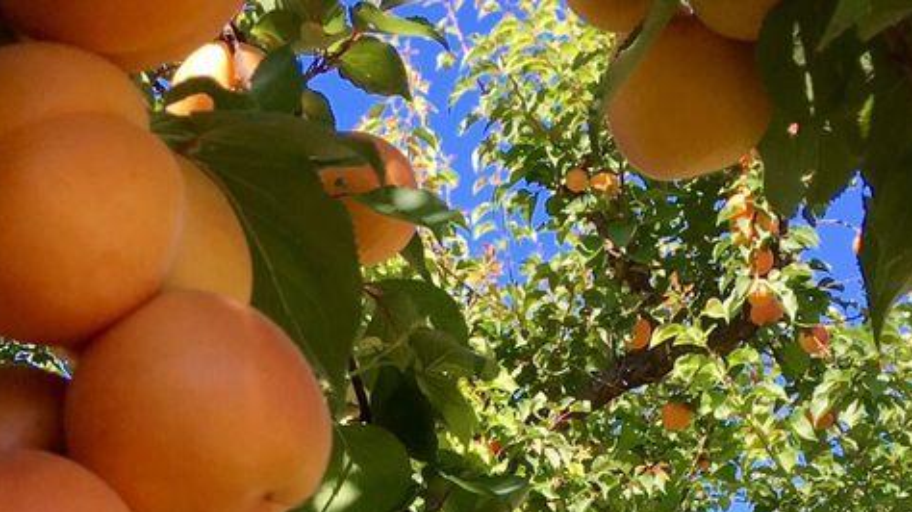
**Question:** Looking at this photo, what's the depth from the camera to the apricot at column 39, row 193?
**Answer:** The depth is 32.2 centimeters.

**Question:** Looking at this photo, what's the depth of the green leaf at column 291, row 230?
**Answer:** The depth is 40.7 centimeters.

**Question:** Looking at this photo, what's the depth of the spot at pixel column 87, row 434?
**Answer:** The depth is 31.5 centimeters.

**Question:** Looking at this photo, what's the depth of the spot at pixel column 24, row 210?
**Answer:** The depth is 32.1 centimeters.

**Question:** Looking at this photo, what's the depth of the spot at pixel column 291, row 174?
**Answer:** The depth is 39.8 centimeters.

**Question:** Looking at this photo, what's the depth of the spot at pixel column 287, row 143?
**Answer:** The depth is 39.4 centimeters.

